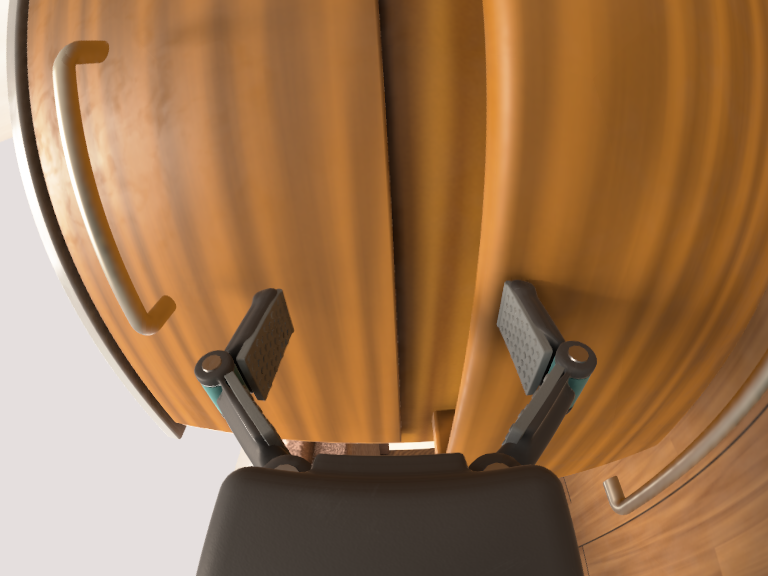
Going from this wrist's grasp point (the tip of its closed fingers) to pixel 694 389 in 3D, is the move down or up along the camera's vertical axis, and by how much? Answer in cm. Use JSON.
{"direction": "down", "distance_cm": 9.9}

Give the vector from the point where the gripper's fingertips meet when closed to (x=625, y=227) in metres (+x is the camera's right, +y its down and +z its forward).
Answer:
(0.106, -0.036, -0.027)

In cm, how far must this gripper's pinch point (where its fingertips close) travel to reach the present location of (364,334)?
13.3

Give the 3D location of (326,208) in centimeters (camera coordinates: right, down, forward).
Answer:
(-3.9, -5.4, 20.2)

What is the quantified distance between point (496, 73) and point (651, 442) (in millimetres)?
438

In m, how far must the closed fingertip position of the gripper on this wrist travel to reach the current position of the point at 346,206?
0.095

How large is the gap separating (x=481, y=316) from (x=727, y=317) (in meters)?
0.239

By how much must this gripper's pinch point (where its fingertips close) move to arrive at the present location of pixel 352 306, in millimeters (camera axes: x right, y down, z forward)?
(-30, 7, 111)

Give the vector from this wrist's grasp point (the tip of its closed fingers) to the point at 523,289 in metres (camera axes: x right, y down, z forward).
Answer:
(0.053, -0.007, -0.019)

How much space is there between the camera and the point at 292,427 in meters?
0.356

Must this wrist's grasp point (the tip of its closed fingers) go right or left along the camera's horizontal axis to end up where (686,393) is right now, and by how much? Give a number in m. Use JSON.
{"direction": "right", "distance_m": 0.307}

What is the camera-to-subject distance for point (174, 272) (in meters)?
0.231

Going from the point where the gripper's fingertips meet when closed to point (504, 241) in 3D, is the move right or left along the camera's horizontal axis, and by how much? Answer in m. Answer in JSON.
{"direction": "right", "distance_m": 0.044}

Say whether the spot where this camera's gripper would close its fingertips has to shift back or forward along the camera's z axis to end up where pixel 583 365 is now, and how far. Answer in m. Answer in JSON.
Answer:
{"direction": "back", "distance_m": 0.055}

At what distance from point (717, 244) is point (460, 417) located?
20.9 centimetres

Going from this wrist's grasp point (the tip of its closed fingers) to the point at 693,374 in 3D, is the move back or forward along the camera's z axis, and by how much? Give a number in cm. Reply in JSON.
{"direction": "forward", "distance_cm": 4.2}

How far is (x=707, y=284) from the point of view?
12.4cm

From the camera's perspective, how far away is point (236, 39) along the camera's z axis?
135 mm

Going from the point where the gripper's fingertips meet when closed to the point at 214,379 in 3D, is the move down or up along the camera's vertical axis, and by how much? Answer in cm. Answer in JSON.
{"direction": "down", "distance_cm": 2.2}

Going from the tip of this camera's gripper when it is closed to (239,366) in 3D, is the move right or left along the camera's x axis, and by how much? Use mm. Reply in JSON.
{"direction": "left", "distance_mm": 58}
